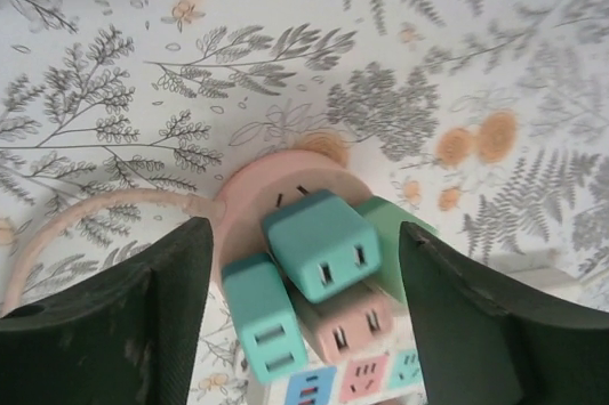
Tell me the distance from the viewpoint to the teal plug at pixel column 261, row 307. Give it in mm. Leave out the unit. 190
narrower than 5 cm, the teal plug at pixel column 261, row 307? yes
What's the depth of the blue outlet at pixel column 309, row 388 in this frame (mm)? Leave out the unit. 284
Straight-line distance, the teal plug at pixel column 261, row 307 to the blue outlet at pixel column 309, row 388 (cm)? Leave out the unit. 13
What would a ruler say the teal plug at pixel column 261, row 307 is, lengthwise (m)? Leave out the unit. 0.06
